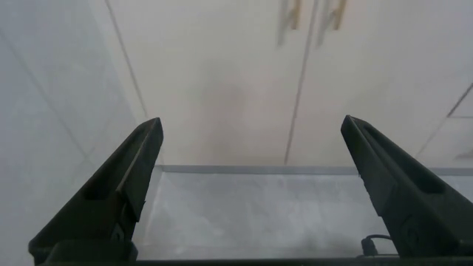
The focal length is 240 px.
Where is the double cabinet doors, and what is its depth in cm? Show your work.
Pixel: (221, 81)
Edge pixels: (136, 83), (464, 83)
Span in the image = 464 - 136 = 328 px
Actual span ≈ 81.4 cm
Distance = focal length · actual span / span in the image = 240 · 81.4 / 328 = 59.6 cm
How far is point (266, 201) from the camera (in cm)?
82.7
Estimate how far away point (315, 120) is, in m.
0.67
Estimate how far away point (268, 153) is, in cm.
76.2
